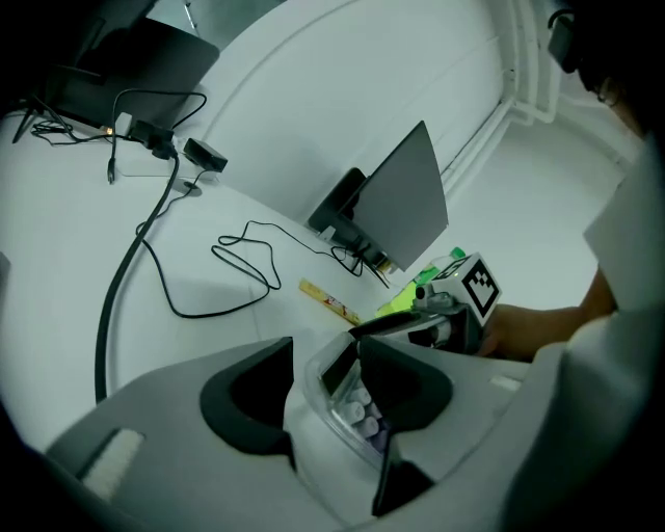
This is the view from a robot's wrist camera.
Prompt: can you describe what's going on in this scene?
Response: it's a tilted wide-angle view of a white table with dark screens, loose black cables and a yellow strip lying on it. a person at the right has a hand on a device with a black and white marker cube. the gripper's dark jaws are in the foreground, near a clear container with some pale round-ended items in it.

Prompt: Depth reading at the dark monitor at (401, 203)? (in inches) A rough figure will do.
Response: Somewhere near 18 inches.

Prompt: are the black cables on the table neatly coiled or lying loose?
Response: they're lying loose in messy loops across the table.

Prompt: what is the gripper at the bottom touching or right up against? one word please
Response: container

